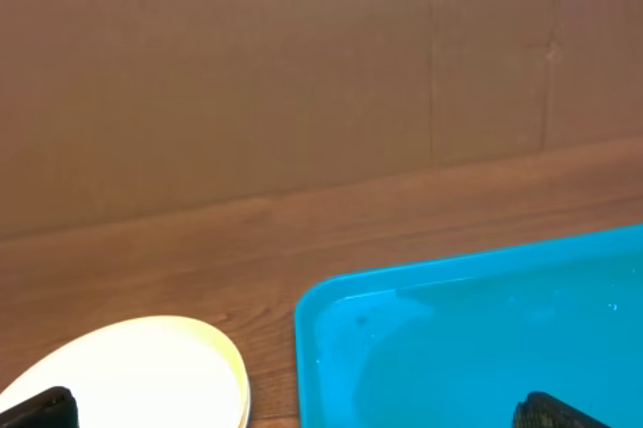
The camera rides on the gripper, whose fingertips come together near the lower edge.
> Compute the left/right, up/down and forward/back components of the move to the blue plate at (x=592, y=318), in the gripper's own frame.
0.210 m right, then 0.111 m down, then 0.197 m forward
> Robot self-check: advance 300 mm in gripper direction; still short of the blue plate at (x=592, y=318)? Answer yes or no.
no
